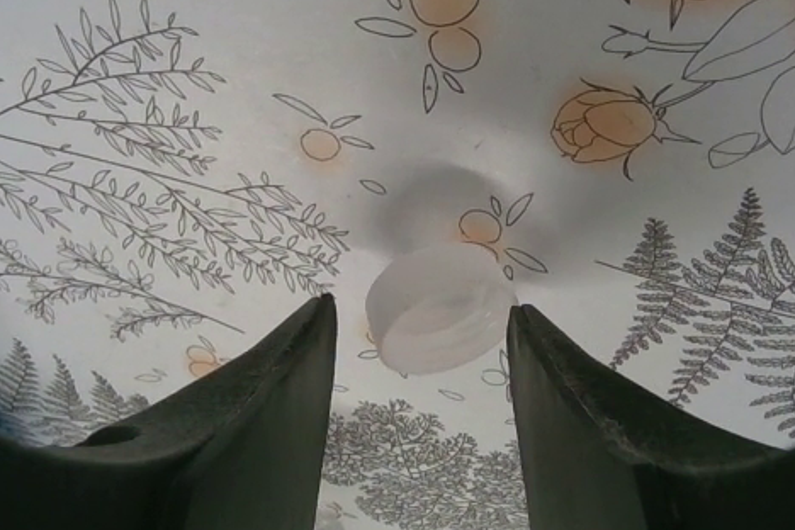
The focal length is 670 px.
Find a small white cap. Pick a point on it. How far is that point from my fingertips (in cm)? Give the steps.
Where the fingertips would meet: pixel (420, 312), depth ~ 14.9 cm
Small white cap: pixel (437, 306), depth ~ 14.7 cm
Ahead = object depth - fingertip depth = 14.7 - 14.9 = -0.2 cm
Right of the fingertips ~ 0.4 cm
Down from the fingertips ~ -0.2 cm
Distance = sqrt(ahead**2 + right**2 + down**2) = sqrt((-0.2)**2 + 0.4**2 + (-0.2)**2) = 0.5 cm
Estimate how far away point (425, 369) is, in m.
0.162
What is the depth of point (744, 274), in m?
0.145
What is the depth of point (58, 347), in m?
0.205
